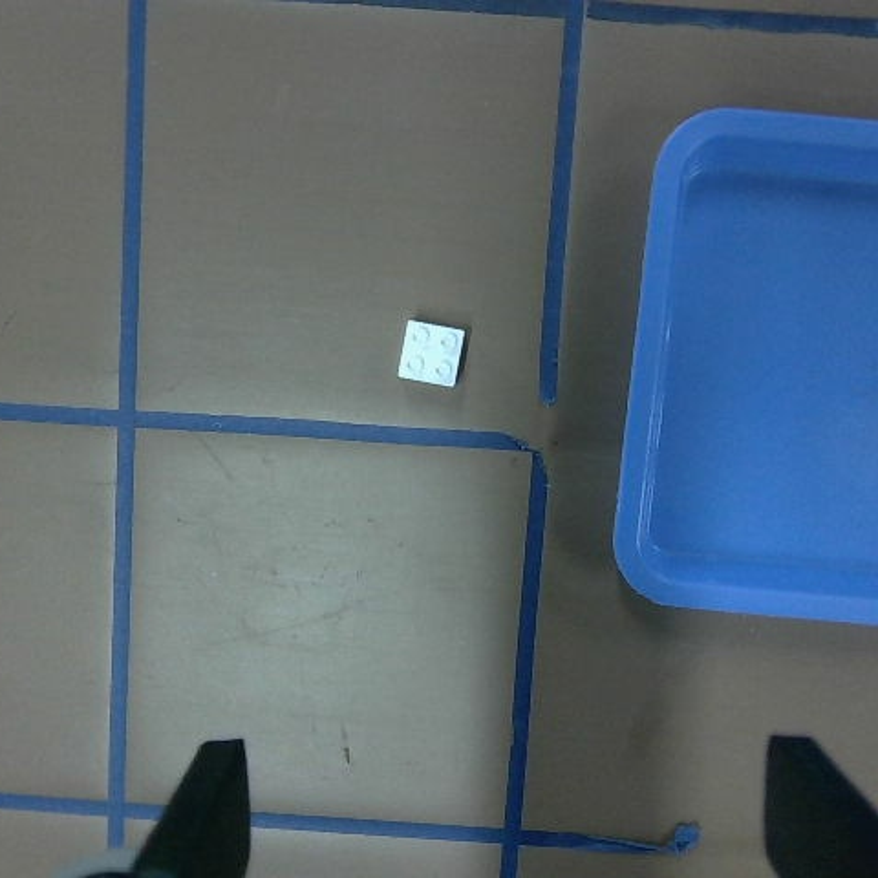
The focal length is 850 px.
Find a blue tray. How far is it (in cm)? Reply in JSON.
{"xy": [825, 467], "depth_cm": 48.6}
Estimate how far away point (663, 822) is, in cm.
51.0
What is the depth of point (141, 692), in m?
0.51
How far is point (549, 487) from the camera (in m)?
0.49
